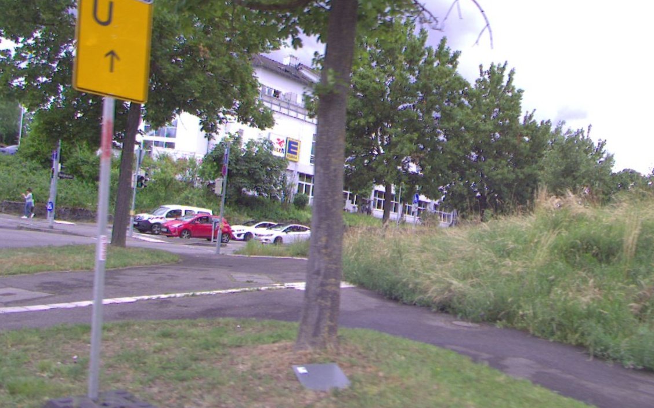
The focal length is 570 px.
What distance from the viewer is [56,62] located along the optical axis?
50.8ft

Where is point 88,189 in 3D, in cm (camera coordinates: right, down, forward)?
(-1494, -77, 3971)

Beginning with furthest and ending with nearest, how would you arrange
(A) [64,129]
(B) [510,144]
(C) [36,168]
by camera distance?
(C) [36,168], (B) [510,144], (A) [64,129]

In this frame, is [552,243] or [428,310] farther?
[552,243]

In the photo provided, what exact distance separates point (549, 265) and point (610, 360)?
13.7 feet

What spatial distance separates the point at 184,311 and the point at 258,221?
37.6 meters

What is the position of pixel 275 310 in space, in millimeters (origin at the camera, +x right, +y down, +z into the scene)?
(-773, 1603, 9051)

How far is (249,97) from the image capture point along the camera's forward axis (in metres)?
16.2

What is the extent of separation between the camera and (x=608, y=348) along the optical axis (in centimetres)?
703

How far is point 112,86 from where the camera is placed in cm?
373

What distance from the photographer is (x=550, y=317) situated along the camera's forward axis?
844cm

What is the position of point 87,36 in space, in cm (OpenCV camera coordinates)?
(-134, -91, 364)

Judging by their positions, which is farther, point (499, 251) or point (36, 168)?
point (36, 168)

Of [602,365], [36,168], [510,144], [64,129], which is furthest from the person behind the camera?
[36,168]

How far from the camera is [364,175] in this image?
32.4m

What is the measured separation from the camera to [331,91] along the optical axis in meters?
5.79

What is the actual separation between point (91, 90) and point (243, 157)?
1711 inches

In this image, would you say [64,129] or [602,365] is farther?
[64,129]

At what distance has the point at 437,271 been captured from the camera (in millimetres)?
12718

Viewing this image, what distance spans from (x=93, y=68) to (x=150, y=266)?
438 inches

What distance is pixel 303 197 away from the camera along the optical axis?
170 feet

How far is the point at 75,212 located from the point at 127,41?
35998mm

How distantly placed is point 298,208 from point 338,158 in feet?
152
